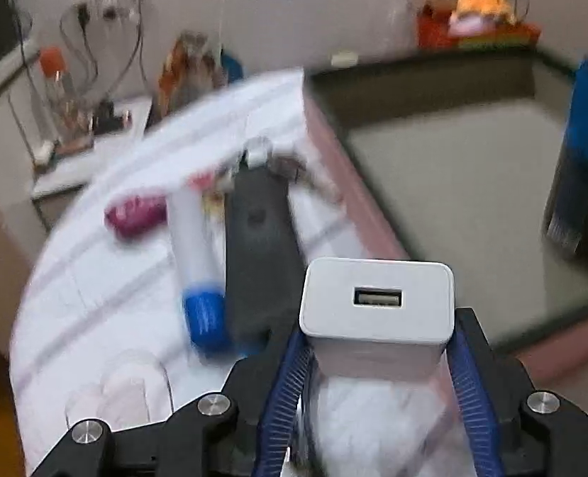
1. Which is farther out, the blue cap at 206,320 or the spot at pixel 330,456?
blue cap at 206,320
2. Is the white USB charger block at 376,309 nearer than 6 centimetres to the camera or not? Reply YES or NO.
NO
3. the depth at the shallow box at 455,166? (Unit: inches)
12.4
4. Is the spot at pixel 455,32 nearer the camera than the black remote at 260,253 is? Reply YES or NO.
NO
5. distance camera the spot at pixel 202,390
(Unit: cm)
21.0
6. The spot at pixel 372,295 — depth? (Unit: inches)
4.4
